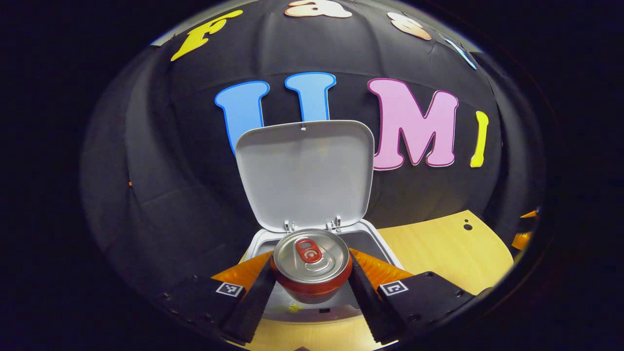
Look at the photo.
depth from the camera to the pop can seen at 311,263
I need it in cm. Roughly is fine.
10 centimeters
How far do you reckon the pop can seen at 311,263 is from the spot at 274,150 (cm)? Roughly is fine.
16 centimeters
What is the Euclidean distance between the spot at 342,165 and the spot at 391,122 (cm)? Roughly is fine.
28 centimeters
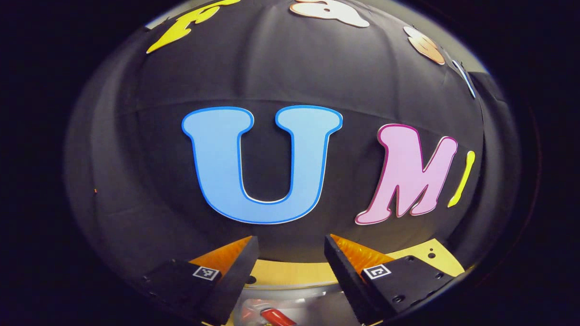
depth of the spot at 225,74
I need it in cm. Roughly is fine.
25 centimeters
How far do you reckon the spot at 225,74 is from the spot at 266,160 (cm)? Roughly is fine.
23 centimeters
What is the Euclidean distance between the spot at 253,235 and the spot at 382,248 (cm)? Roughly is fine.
50 centimeters
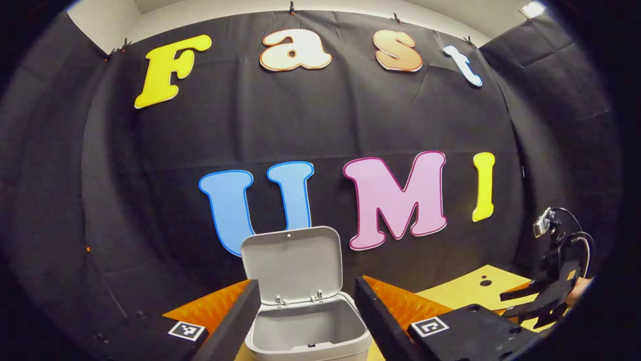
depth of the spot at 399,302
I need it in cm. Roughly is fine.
10 centimeters
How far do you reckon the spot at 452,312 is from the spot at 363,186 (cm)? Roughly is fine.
55 centimeters
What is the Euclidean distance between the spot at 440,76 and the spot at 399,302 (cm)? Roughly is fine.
88 centimeters
